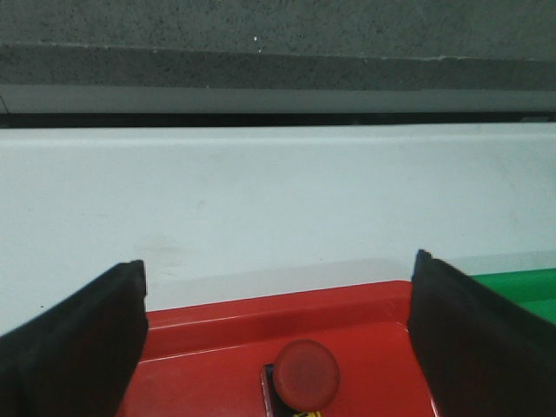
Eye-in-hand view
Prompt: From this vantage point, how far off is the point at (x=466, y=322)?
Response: 8.2 cm

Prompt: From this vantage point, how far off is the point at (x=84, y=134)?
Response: 39.5 cm

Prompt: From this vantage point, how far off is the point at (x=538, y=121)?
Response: 52.5 cm

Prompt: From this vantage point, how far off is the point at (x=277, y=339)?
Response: 32.2 cm

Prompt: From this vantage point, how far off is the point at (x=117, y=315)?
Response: 8.9 cm

